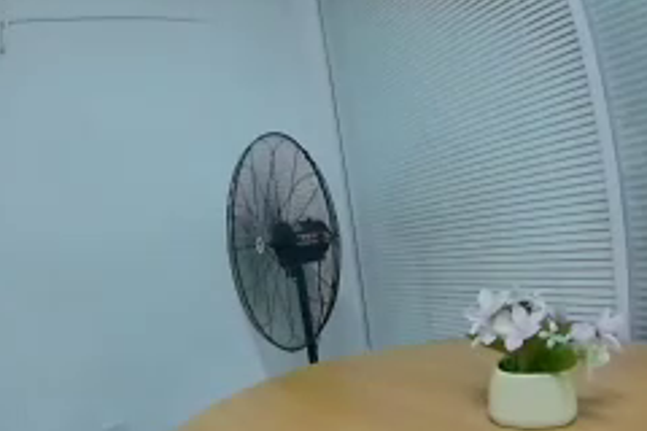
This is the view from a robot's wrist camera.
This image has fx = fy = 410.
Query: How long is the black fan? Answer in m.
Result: It's about 0.79 m long.
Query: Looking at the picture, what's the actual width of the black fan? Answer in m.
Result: Around 0.39 m across.
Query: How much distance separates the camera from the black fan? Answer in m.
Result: 1.44 m from the camera.
